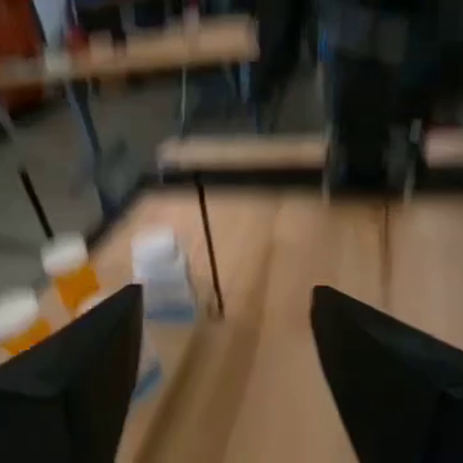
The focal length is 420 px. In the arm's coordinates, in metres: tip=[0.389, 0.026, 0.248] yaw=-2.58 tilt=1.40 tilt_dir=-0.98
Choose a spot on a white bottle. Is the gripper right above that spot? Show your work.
White bottle: at (158, 259)
Where the gripper would land: below the image
Offset right in the image ≈ -0.063 m
Offset up in the image ≈ 0.216 m
Image right, in the arm's axes = (cos(yaw), sin(yaw)) = (cos(-2.58), sin(-2.58)) = (-0.846, -0.533)
Image up, in the arm's axes = (-sin(yaw), cos(yaw)) = (0.533, -0.846)
Move = offset right × image right + offset up × image up = -0.063 × (-0.846, -0.533) + 0.216 × (0.533, -0.846) = (0.168, -0.149) m
Target = tip + move = (0.389, 0.026) + (0.168, -0.149) = (0.557, -0.123) m
Length of the move = √(0.168² + (-0.149)²) = 0.225 m
Lined up (within 0.02 m)? 0.225 ≥ 0.02, so no
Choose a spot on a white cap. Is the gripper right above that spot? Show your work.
White cap: at (12, 310)
Where the gripper would land: below the image
Offset right in the image ≈ -0.191 m
Offset up in the image ≈ 0.189 m
Image right, in the arm's axes = (cos(yaw), sin(yaw)) = (cos(-2.58), sin(-2.58)) = (-0.846, -0.533)
Image up, in the arm's axes = (-sin(yaw), cos(yaw)) = (0.533, -0.846)
Move = offset right × image right + offset up × image up = -0.191 × (-0.846, -0.533) + 0.189 × (0.533, -0.846) = (0.262, -0.058) m
Target = tip + move = (0.389, 0.026) + (0.262, -0.058) = (0.651, -0.032) m
Length of the move = √(0.262² + (-0.058)²) = 0.268 m
Lined up (within 0.02 m)? 0.268 ≥ 0.02, so no
